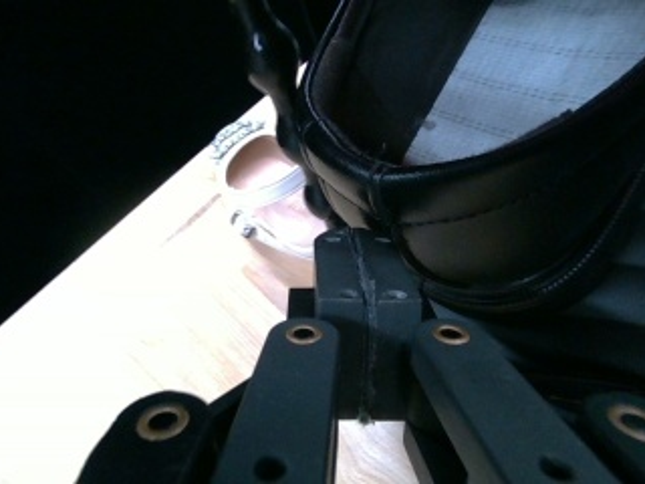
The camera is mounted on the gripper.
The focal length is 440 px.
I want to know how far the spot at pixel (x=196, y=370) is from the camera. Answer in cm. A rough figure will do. 30 centimetres
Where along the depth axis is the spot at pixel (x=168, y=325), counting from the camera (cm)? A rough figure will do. 34 centimetres
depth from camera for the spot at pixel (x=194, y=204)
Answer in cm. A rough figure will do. 41 centimetres
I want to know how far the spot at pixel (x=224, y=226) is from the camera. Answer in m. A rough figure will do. 0.38 metres
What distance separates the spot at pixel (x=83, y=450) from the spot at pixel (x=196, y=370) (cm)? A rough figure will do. 9 centimetres
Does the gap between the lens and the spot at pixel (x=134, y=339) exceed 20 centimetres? Yes
